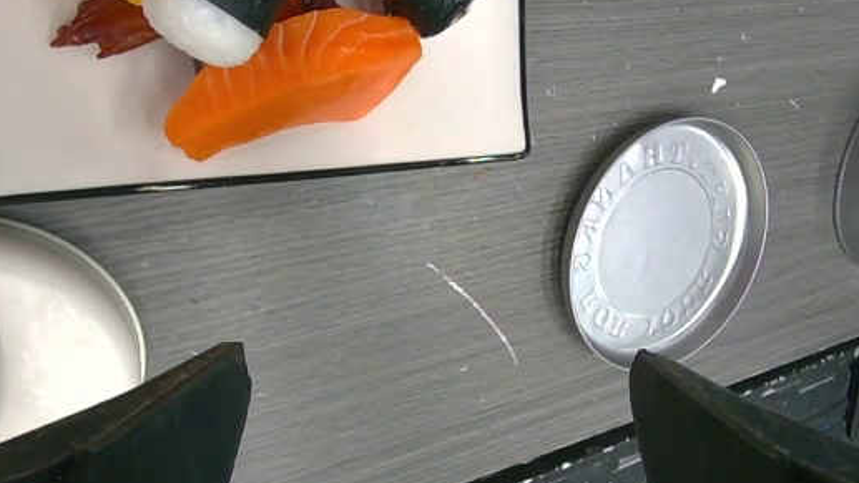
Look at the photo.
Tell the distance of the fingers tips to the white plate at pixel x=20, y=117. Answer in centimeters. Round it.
about 15 cm
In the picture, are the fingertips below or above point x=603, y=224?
below
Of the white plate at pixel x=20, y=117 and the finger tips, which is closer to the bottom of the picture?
the finger tips
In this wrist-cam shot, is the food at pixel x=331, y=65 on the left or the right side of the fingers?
left
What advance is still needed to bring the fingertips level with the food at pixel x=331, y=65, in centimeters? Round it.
about 9 cm
